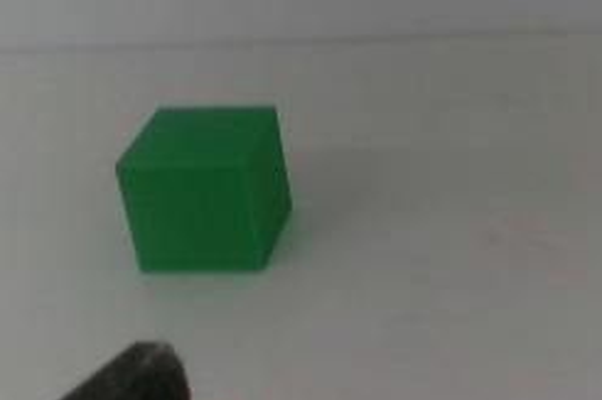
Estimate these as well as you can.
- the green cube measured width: 0.070 metres
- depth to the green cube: 0.426 metres
